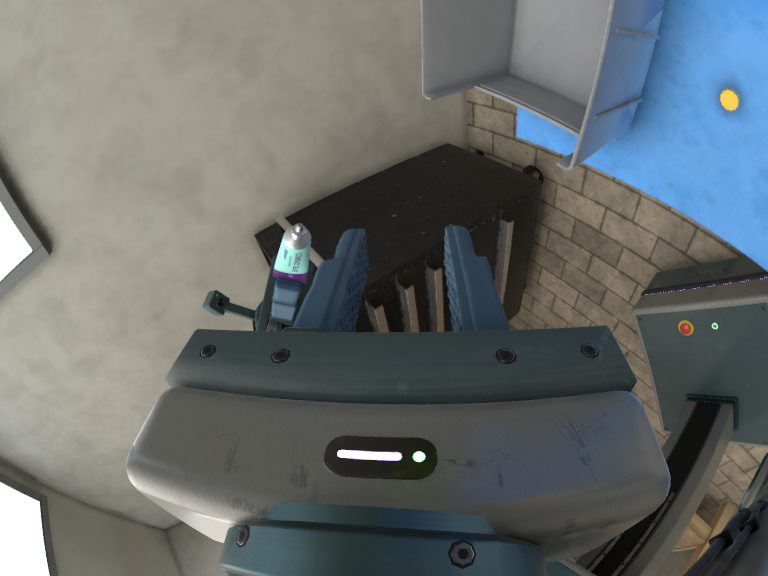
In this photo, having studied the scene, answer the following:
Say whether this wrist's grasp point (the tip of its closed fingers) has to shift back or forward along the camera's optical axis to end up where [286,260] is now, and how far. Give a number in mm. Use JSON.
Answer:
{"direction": "forward", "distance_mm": 58}

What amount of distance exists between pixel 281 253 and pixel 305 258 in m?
0.02

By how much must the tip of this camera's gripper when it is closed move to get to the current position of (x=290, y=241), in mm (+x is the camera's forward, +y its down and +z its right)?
(36, -8, -67)

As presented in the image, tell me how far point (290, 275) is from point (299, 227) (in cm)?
7.2

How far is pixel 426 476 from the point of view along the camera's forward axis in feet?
0.16

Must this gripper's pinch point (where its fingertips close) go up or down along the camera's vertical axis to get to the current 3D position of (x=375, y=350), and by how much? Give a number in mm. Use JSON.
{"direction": "down", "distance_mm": 34}

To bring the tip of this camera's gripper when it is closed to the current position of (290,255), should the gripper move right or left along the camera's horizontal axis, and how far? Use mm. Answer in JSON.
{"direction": "left", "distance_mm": 70}

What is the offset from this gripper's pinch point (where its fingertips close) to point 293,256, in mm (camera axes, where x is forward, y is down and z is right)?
(48, 0, -68)

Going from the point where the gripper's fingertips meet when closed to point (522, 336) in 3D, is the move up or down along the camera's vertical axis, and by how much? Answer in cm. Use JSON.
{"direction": "down", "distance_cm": 3.2}

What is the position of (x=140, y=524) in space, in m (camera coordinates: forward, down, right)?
(1.392, 1.496, -1.540)

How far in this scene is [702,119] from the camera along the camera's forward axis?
0.16 meters

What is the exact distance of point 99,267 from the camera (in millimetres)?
756

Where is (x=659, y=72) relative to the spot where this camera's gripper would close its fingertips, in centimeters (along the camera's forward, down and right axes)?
(0.8, -15.3, 21.1)

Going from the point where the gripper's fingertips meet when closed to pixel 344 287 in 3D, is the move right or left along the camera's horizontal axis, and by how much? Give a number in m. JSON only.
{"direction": "left", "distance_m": 0.024}

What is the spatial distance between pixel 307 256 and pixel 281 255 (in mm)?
18

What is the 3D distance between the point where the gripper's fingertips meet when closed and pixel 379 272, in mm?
655

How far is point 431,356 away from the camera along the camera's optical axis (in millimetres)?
72

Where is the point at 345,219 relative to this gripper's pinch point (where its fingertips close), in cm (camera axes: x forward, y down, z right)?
(83.8, -18.4, -12.5)

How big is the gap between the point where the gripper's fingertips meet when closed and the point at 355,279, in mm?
40

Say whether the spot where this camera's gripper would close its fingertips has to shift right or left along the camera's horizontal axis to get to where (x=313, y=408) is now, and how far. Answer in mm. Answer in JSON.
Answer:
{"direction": "left", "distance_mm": 24}
